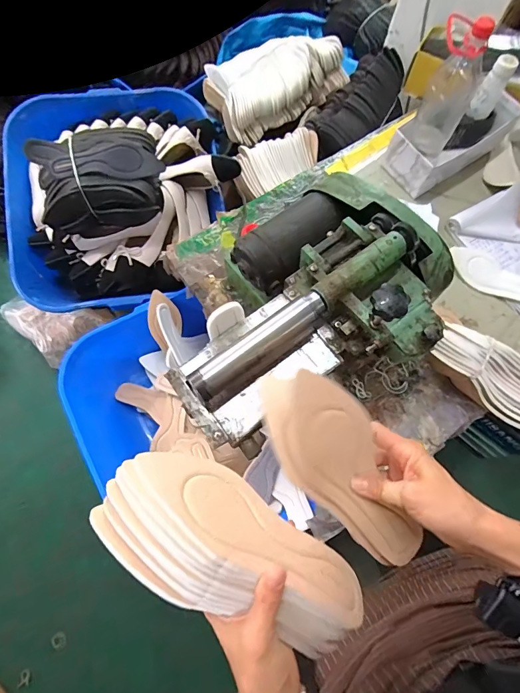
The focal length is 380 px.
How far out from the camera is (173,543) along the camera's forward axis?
27.8cm

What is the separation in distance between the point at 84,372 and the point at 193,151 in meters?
0.623

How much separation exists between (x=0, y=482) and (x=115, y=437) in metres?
0.737

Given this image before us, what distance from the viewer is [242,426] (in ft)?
1.447

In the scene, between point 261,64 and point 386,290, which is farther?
point 261,64

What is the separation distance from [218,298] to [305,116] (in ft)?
2.495

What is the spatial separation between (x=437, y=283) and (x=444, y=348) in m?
0.149

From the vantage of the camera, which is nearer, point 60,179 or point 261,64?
point 60,179

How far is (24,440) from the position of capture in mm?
1330

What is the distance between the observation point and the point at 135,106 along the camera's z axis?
1.045m

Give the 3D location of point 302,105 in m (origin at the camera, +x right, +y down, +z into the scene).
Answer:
(0.131, -0.739, 1.163)

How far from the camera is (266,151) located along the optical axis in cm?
101.9

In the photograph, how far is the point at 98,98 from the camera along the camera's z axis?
3.325 ft

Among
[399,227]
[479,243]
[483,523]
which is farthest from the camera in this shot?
[479,243]

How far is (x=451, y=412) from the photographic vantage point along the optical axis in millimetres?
664

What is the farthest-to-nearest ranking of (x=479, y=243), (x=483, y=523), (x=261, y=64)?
(x=261, y=64)
(x=479, y=243)
(x=483, y=523)

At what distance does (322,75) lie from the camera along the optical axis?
3.712 ft

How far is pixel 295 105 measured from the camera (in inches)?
45.24

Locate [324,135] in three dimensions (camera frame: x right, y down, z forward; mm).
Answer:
(177, -582, 1047)

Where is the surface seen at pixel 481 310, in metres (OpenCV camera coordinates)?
(0.434, -0.071, 0.745)

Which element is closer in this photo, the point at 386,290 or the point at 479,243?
the point at 386,290

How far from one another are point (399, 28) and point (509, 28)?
367 mm

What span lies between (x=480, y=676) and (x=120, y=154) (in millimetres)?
959
